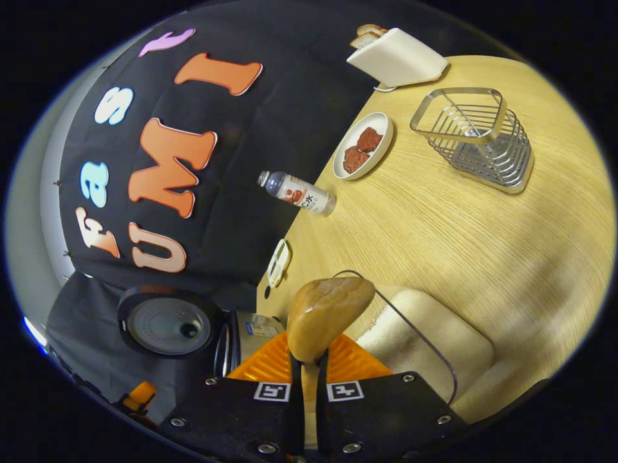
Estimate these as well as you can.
Relative to the camera, the point at (263, 190) sits at a depth of 0.672 m.
From the viewpoint of this photo, the wooden spoon located at (325, 315) is 0.080 m away.
The straight-line distance between the point at (170, 245) and the wooden spoon located at (325, 315) is 0.860 m.
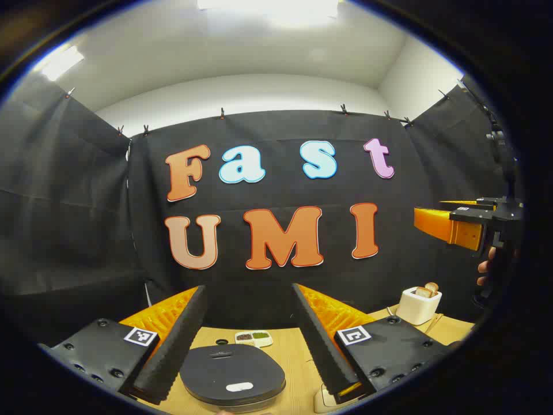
Relative to the camera, the point at (374, 306) sits at a depth of 0.632 m.
From the viewpoint of this photo, the point at (122, 147) is 0.856 m away.
The straight-line distance between the point at (374, 306) and the point at (122, 147) is 1.786 m.
